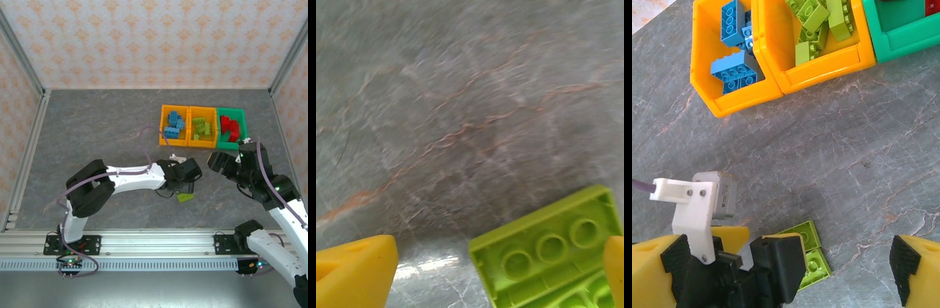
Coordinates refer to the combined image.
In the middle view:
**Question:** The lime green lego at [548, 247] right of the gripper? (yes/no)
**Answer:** Yes.

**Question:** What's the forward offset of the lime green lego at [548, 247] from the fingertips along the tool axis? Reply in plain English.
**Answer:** The lime green lego at [548, 247] lies ahead of the gripper tips, along the gripper axis, by 0.4 in.

